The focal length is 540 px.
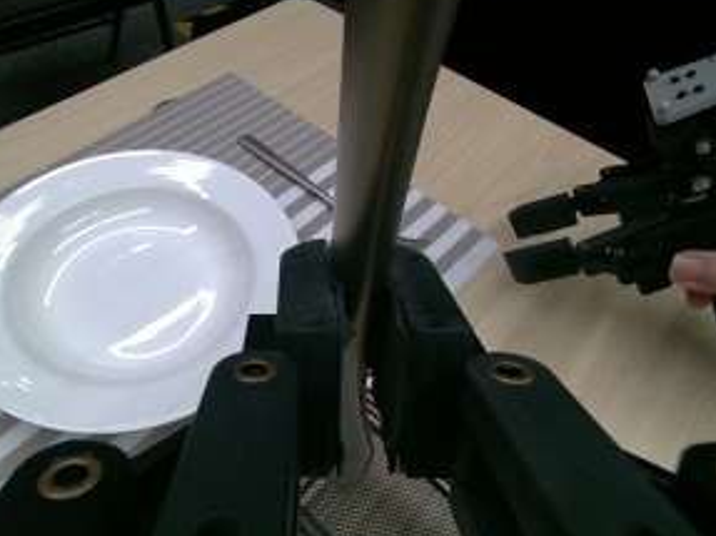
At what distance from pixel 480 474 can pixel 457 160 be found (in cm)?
42.5

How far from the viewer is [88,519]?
5.1 cm

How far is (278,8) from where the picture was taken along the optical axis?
597 mm

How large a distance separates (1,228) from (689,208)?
0.400 metres

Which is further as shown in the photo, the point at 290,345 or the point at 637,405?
the point at 637,405

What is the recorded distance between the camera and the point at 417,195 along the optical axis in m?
0.444

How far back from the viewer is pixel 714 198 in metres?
0.294

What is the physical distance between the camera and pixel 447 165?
0.471 m

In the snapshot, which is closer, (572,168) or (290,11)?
(572,168)

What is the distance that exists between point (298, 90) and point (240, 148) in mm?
99

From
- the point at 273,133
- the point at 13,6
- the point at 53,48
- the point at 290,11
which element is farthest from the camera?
the point at 53,48

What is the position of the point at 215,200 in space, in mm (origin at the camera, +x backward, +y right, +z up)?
(-371, -100, 47)

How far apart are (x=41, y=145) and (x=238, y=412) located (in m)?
0.448

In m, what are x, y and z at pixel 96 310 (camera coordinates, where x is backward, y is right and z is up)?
(-0.327, -0.165, -0.027)

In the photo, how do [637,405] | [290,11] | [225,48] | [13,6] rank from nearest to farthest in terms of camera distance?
1. [637,405]
2. [225,48]
3. [290,11]
4. [13,6]

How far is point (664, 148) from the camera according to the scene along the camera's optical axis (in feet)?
0.943

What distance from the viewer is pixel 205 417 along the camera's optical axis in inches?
2.45

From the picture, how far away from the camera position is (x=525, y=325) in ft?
1.250

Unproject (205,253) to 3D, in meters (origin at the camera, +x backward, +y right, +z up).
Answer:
(-0.366, -0.105, 0.010)

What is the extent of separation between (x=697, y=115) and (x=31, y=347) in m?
0.373

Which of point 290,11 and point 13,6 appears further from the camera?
point 13,6

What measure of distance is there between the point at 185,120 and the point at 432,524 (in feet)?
1.202

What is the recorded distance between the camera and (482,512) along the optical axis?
74 millimetres
